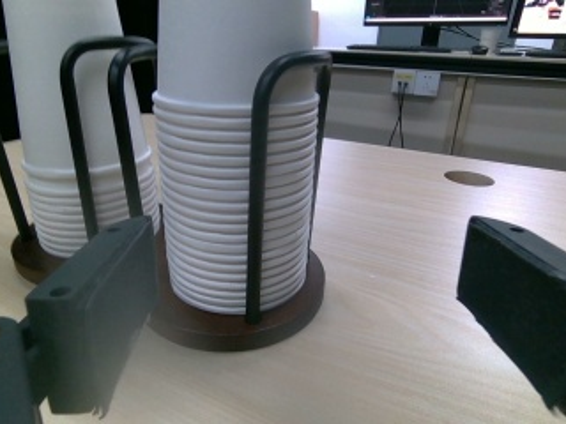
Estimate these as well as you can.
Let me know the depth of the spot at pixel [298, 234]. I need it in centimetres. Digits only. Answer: 18
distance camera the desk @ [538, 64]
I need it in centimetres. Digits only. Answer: 125
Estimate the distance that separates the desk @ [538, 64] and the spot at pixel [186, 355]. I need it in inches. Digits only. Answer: 58
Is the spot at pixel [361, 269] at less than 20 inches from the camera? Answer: Yep
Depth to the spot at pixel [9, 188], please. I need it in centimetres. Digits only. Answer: 23
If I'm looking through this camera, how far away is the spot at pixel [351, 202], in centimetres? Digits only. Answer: 34
